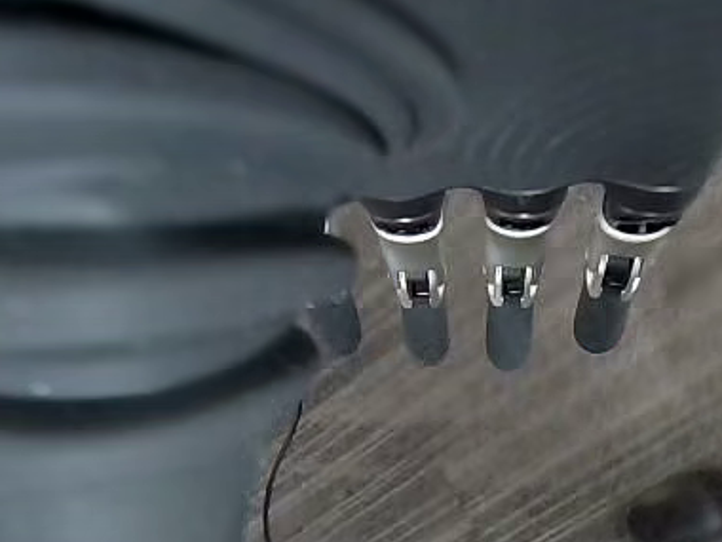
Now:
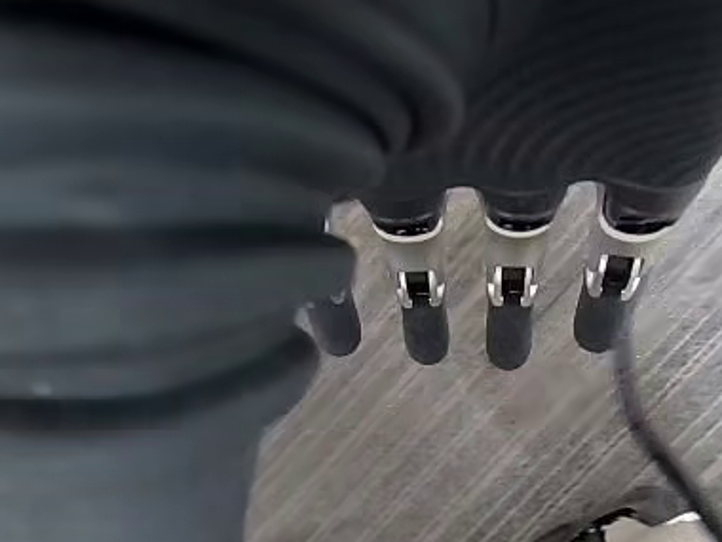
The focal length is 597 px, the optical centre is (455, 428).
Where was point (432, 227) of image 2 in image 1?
on the gripper
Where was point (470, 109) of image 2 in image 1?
on the gripper
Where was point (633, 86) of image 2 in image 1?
on the gripper
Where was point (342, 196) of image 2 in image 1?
on the gripper
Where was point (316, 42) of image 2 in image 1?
on the gripper
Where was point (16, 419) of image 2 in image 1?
on the gripper
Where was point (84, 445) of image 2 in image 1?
on the gripper
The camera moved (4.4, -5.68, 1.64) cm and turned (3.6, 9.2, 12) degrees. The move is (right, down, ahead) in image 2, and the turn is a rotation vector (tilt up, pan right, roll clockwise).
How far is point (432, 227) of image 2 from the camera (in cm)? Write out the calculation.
In image 1: it moves with the camera, so can't triangulate
Depth by eye ≈ 14.8 cm
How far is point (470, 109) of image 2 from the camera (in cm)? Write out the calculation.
In image 1: it moves with the camera, so can't triangulate
Depth by eye ≈ 6.9 cm
